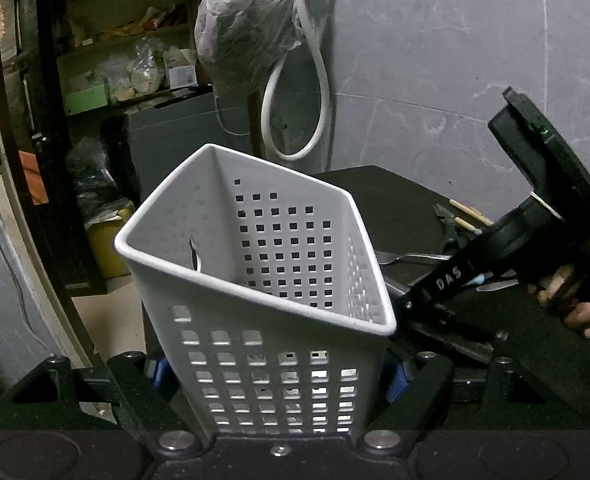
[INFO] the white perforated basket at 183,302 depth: 9.5 centimetres
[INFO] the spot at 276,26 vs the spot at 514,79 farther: the spot at 276,26
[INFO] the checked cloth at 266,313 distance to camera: no checked cloth in view
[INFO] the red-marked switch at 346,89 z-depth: not in view
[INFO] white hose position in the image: 325,94
